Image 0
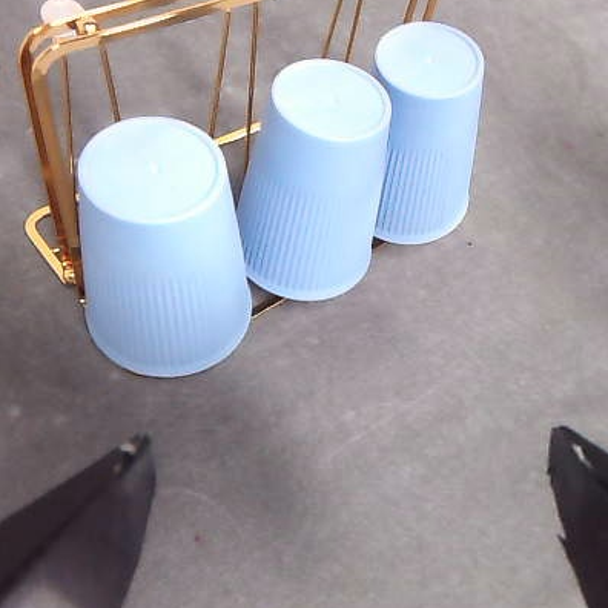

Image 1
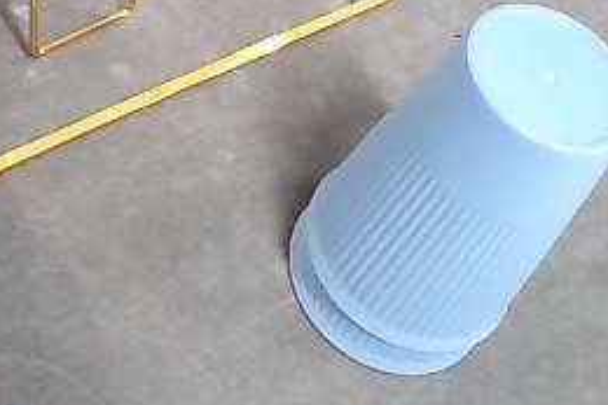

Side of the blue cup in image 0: left.
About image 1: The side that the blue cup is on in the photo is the right.
